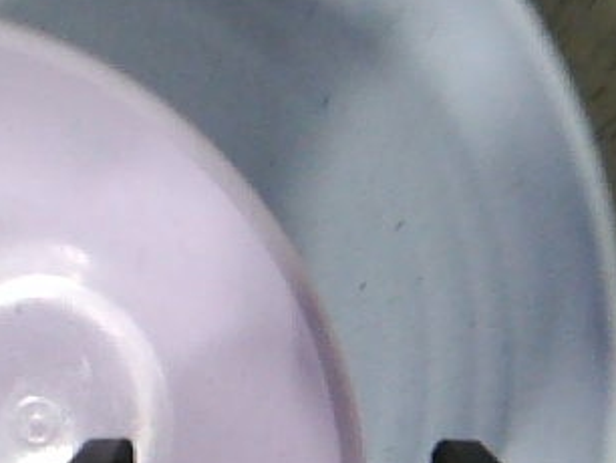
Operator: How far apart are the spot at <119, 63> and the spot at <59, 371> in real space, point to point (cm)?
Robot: approx. 6 centimetres
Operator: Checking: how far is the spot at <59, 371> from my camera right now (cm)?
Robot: approx. 18 centimetres
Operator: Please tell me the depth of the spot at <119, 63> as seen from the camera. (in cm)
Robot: approx. 18 centimetres
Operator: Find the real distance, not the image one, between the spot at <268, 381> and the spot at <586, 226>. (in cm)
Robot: approx. 6 centimetres
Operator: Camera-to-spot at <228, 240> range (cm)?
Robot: approx. 16 centimetres
